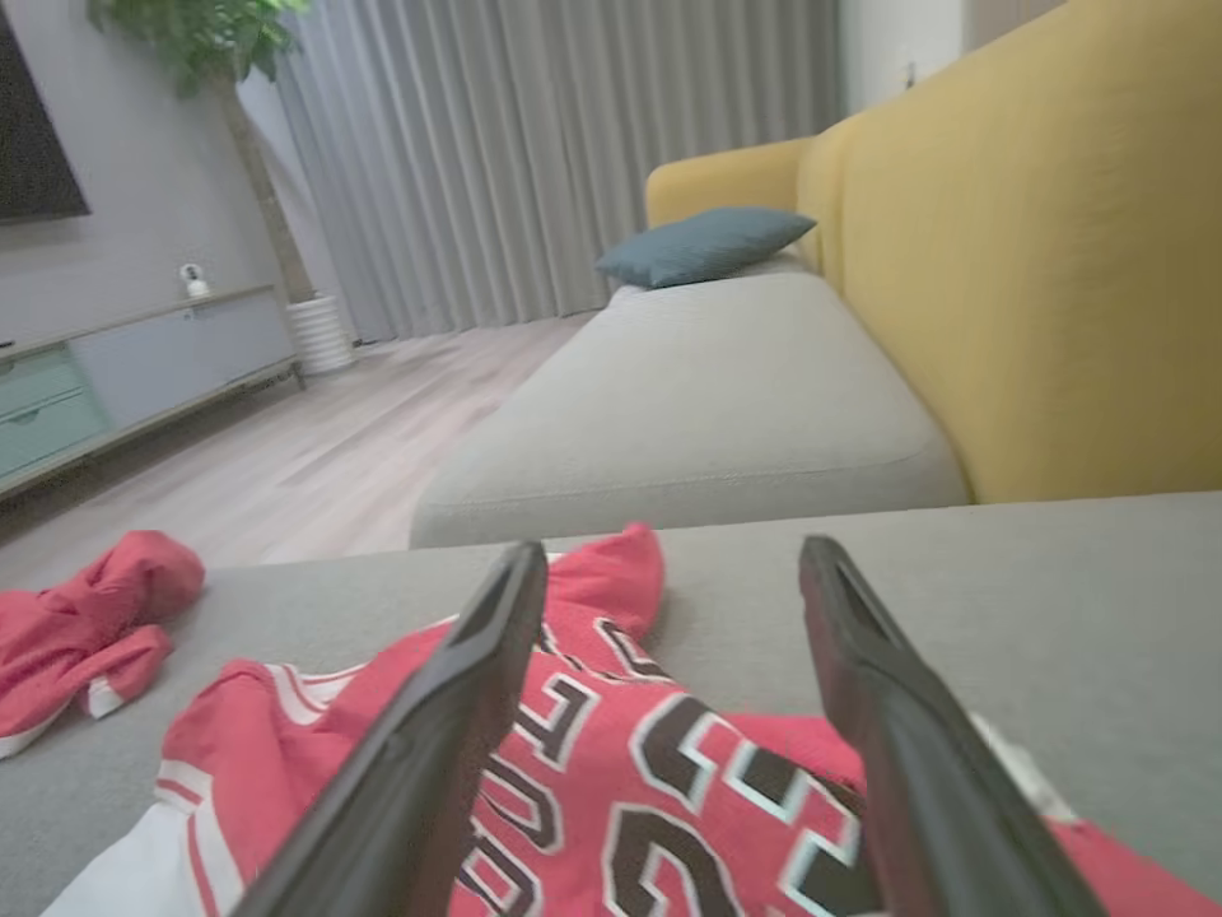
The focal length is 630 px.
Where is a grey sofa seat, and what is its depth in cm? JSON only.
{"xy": [722, 409], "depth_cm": 65.5}
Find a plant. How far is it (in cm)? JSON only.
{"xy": [219, 40], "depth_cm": 265.3}
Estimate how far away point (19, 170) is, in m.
2.057
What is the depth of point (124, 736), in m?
0.302
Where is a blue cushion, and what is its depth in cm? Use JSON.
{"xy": [694, 250], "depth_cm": 155.6}
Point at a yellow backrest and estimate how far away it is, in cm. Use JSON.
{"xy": [1147, 214], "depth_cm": 39.0}
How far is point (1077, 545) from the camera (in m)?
0.327
